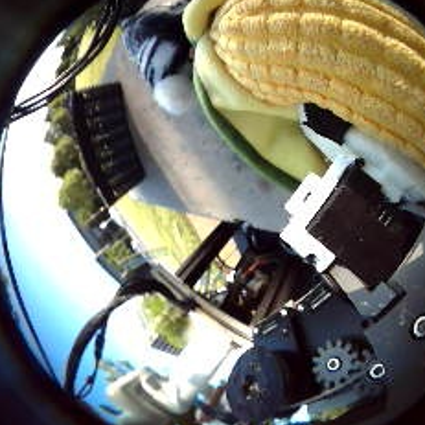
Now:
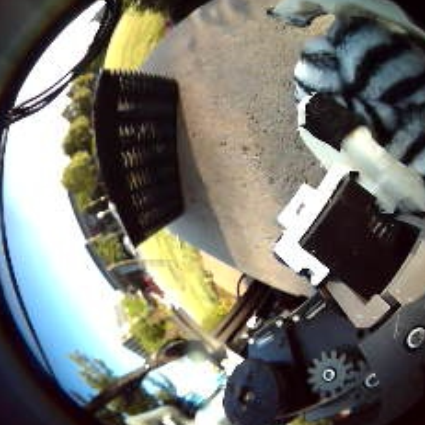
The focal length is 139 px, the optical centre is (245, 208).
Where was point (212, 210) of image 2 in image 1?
[155, 161]
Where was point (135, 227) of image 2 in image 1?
[106, 187]
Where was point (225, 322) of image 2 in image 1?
[186, 264]
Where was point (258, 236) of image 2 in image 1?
[181, 167]
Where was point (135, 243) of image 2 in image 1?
[108, 201]
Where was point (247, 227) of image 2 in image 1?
[173, 163]
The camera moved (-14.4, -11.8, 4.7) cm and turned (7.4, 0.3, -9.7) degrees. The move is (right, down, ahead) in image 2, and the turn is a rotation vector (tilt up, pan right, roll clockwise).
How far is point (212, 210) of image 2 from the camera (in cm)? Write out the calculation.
Match in image 1: (155, 161)
Lens distortion: too large to triangulate
Depth by eye ≈ 27.1 cm
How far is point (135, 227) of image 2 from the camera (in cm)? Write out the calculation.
Match in image 1: (106, 187)
Lens distortion: too large to triangulate
Depth by eye ≈ 22.5 cm
